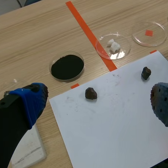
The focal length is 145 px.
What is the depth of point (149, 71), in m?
0.32
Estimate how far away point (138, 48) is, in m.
0.38
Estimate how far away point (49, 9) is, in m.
0.49
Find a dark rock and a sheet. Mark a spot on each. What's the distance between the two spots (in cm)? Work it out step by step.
Dark rock: at (90, 93), depth ~ 31.3 cm
Sheet: at (122, 129), depth ~ 29.0 cm
Difference across the image ~ 9.5 cm
Depth difference = 31.3 - 29.0 = 2.3 cm
Straight-line distance = sqrt(difference across the image**2 + depth difference**2) = sqrt(9.5**2 + 2.3**2) = 9.8 cm
